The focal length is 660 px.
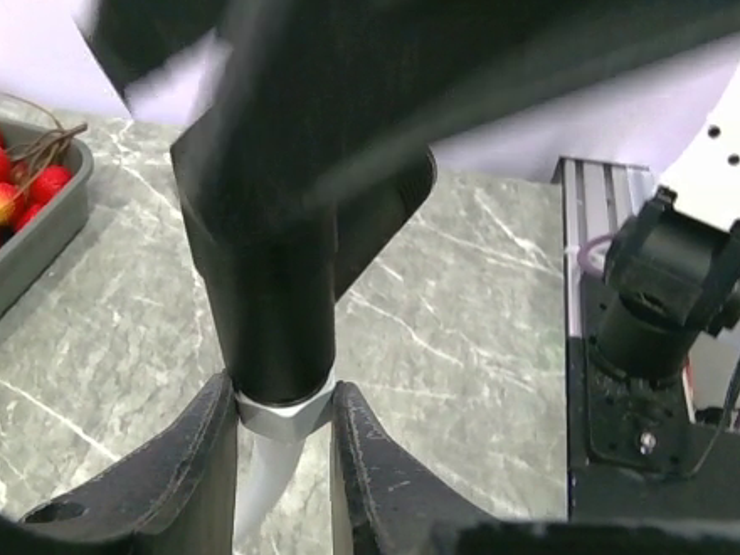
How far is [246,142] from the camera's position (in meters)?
0.080

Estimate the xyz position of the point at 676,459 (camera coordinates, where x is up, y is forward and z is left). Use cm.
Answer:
(-12.2, 44.8, -20.5)

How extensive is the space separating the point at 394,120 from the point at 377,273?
502 mm

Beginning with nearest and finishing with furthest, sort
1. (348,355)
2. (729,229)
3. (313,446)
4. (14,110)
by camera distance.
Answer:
(729,229) → (313,446) → (348,355) → (14,110)

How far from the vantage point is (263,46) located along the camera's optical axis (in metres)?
0.073

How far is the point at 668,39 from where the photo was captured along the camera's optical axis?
72mm

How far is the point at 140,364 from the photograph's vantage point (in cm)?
48.4

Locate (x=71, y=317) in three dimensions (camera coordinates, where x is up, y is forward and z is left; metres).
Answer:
(-0.032, 0.514, 0.242)

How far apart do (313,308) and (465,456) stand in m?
0.364

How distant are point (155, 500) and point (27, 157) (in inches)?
23.22

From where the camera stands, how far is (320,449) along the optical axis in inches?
17.40

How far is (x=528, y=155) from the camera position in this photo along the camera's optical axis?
754 mm

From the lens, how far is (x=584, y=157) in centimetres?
74.5

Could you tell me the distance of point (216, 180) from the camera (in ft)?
0.276

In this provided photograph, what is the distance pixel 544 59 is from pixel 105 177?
65.9 cm

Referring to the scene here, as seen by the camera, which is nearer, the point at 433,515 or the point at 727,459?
the point at 433,515

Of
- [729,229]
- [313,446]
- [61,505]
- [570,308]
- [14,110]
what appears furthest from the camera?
[14,110]

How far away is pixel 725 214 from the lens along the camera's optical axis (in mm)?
394

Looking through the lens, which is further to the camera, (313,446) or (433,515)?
(313,446)

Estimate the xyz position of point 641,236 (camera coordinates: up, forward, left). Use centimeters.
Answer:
(2.5, 41.9, -16.6)

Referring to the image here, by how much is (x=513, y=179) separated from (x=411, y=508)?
66.5 centimetres

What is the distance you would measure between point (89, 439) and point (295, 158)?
16.26 inches

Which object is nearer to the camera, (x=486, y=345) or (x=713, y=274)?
(x=713, y=274)
